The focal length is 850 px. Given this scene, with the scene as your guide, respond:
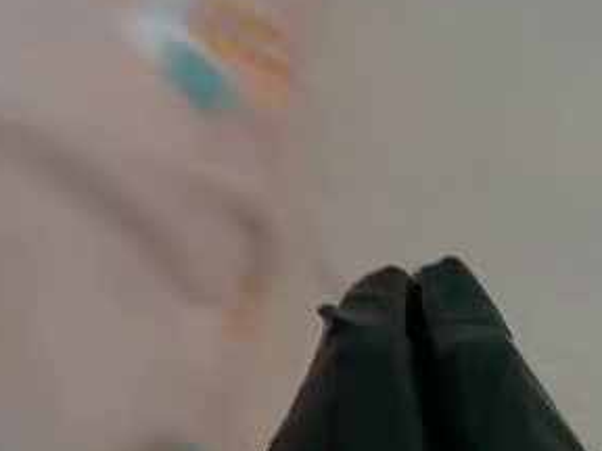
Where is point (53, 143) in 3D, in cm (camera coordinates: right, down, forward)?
(-4.9, -1.6, 16.8)

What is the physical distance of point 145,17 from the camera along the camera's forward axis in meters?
0.21

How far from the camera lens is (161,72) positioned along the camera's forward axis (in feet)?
0.67

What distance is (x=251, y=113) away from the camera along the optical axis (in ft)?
0.76

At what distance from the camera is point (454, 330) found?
84 millimetres

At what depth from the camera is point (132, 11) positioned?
0.21m

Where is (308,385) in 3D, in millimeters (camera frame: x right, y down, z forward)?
(1, 16, 86)

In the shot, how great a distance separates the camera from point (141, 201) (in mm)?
178

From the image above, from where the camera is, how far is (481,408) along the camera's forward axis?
0.07 metres

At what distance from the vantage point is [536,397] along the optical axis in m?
0.08

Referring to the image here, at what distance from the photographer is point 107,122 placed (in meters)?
0.18
